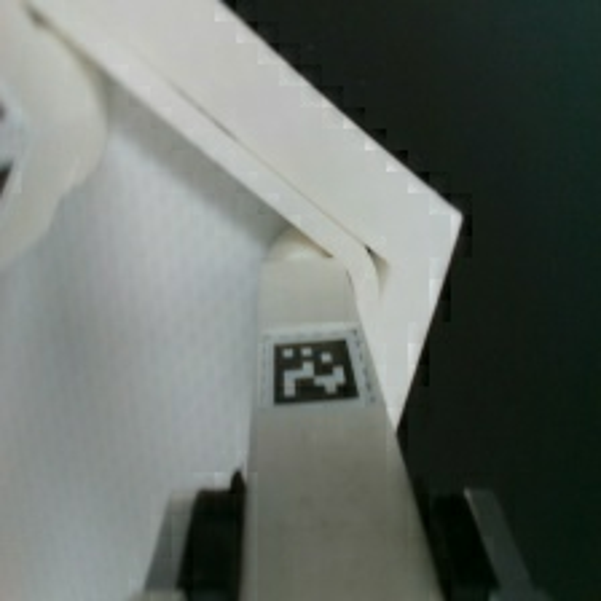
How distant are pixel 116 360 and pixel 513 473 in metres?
0.193

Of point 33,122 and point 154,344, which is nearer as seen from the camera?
point 33,122

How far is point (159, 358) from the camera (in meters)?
0.191

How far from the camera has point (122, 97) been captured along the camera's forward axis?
171 millimetres

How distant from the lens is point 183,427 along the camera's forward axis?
0.646ft

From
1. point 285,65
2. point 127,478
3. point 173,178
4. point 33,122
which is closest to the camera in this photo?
point 33,122

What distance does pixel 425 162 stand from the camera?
0.184 metres

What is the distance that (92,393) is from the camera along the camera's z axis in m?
0.192

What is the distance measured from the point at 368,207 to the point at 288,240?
3.2cm

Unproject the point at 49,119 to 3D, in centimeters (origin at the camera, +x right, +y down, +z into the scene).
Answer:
(-7.6, -3.0, 12.7)

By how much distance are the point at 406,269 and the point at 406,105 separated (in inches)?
1.70

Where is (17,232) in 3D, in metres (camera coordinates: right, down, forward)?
(-0.086, -0.011, 0.128)

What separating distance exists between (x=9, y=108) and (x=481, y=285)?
18.2 centimetres

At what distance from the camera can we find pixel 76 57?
5.87 inches

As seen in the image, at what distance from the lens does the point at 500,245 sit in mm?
193

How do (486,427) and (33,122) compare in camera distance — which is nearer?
(33,122)

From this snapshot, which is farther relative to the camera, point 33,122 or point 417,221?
point 417,221

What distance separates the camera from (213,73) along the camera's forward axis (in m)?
0.146

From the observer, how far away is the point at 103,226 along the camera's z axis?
18.0 centimetres

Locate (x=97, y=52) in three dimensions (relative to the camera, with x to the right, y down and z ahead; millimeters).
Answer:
(-70, -46, 144)

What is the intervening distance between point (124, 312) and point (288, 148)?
88 millimetres

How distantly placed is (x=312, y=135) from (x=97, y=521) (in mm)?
146

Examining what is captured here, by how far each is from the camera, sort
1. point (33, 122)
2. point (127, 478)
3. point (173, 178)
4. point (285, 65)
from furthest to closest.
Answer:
point (127, 478), point (173, 178), point (285, 65), point (33, 122)
